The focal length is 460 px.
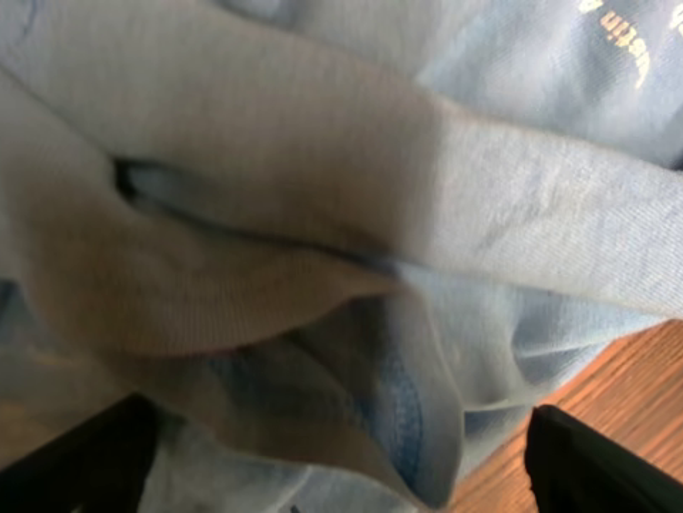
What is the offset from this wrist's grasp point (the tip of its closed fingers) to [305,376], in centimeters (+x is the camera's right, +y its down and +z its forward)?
(-0.8, -0.6, 1.3)

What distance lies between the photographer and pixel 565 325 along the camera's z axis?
0.115 meters

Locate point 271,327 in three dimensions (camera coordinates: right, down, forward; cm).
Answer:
(-1.5, 1.5, 9.8)

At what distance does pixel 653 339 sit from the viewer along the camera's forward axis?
5.16 inches

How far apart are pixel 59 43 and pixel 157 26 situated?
0.019 metres

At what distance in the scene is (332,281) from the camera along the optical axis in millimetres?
101

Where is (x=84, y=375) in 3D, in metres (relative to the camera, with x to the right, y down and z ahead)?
(-0.058, 0.027, 0.105)

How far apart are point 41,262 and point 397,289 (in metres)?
0.076

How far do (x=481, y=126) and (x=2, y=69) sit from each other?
0.313ft

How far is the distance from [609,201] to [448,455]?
7.1cm

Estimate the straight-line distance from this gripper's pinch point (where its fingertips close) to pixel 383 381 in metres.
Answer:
0.018

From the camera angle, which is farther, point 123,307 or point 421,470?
point 421,470

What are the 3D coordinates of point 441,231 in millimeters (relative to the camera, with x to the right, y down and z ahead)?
(21, -5, 95)

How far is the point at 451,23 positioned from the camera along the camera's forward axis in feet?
0.328

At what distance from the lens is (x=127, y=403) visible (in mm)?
87

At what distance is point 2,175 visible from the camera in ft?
0.308

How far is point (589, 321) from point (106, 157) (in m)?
0.117

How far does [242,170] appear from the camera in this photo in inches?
3.74

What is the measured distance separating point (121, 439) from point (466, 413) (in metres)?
0.084

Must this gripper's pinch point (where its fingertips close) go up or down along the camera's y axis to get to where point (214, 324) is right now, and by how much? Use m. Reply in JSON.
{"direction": "up", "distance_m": 0.020}

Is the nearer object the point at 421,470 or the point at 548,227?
the point at 548,227

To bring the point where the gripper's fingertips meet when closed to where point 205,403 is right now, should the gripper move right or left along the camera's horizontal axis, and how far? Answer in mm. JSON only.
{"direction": "left", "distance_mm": 30}

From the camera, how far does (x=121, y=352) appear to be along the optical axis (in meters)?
0.096

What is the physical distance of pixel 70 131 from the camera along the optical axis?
0.307 feet

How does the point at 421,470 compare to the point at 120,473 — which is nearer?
the point at 120,473
